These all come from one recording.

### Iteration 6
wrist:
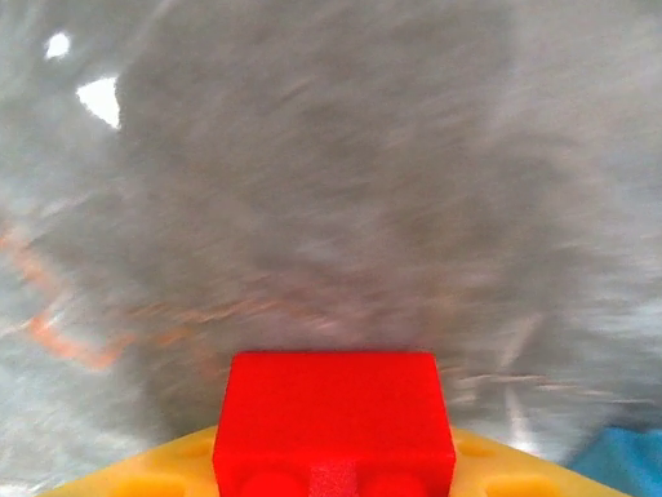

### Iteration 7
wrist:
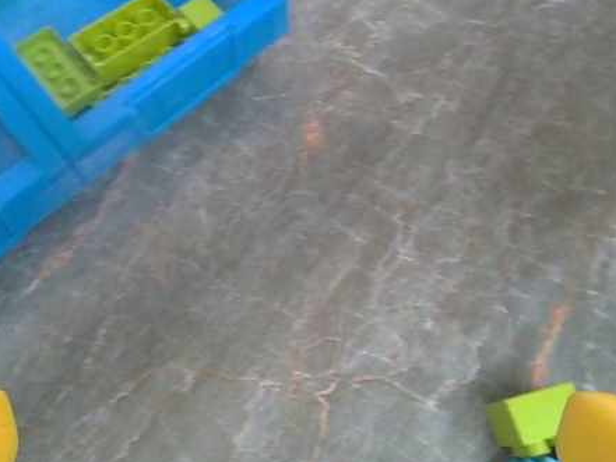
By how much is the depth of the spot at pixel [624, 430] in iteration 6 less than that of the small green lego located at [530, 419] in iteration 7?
0.145 m
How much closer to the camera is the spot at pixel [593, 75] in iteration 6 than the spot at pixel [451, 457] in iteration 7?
0.204 m
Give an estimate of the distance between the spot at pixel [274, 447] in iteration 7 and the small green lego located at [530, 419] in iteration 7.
0.116 m
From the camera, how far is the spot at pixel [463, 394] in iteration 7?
0.277 m
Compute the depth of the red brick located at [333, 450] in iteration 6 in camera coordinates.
0.068 m
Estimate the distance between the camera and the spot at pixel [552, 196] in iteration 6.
0.070 m
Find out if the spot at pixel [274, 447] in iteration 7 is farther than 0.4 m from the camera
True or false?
False
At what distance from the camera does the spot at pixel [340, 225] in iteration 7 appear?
0.310 m
